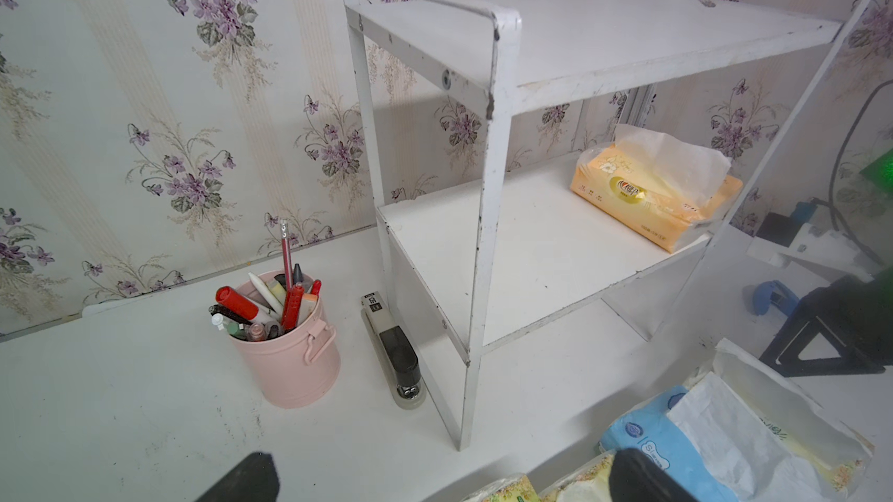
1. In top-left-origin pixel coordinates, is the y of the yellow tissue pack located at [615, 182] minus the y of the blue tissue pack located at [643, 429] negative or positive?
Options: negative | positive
negative
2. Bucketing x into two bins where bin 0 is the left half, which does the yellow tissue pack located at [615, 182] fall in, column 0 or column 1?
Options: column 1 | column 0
column 1
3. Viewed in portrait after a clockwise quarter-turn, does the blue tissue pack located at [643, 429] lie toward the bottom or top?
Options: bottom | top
bottom
